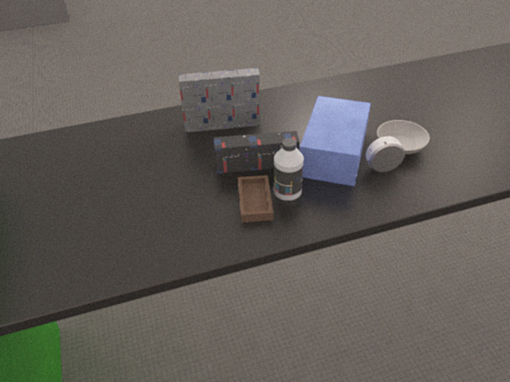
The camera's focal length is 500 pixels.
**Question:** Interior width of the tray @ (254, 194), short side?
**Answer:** roughly 5.4 centimeters

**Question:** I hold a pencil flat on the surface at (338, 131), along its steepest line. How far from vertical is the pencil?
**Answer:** roughly 90°

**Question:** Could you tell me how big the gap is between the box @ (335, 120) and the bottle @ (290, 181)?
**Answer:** roughly 2.5 centimeters

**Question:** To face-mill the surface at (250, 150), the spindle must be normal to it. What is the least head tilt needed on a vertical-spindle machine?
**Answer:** roughly 89°

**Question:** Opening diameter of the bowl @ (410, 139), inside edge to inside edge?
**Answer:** roughly 12.3 centimeters

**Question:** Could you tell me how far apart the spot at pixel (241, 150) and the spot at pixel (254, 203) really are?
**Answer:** roughly 13.6 centimeters

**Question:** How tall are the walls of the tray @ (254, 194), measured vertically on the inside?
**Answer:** roughly 1.5 centimeters

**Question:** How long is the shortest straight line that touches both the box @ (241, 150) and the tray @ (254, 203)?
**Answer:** roughly 4.6 centimeters

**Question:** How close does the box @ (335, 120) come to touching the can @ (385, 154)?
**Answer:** roughly 1.2 centimeters

